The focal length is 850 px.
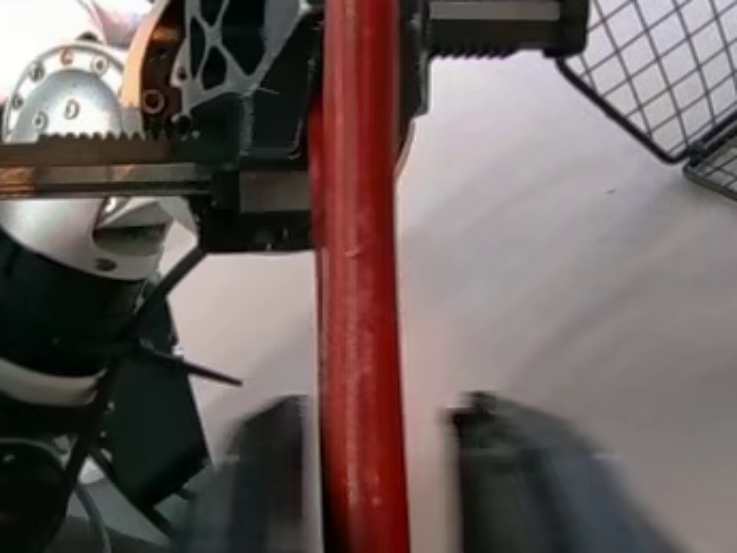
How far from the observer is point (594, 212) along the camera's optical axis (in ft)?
1.12

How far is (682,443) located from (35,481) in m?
0.22

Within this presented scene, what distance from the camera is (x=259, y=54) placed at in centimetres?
13.6

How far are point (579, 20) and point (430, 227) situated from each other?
0.788 feet

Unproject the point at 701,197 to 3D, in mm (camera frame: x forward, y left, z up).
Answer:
(314, -118, 28)

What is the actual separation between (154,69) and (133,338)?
142 mm

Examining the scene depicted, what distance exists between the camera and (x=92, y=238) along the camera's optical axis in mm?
263

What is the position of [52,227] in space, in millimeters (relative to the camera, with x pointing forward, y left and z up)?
(263, 100, 16)

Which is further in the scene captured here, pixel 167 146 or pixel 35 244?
pixel 35 244

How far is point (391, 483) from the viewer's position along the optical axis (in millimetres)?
78

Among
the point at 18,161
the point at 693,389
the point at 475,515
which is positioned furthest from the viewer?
the point at 693,389

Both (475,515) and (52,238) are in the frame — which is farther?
(52,238)

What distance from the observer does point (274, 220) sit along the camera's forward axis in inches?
6.04

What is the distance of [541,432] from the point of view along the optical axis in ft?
0.28

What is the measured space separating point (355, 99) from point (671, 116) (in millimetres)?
299

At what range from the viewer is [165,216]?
0.869ft

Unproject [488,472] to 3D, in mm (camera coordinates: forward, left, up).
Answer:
(80, -11, -19)

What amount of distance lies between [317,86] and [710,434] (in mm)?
186

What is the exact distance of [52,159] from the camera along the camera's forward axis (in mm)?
148

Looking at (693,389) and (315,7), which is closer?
(315,7)

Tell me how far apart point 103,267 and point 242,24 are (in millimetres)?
151

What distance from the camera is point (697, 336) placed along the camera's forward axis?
0.27 meters

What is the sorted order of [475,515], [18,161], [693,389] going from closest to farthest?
[475,515]
[18,161]
[693,389]
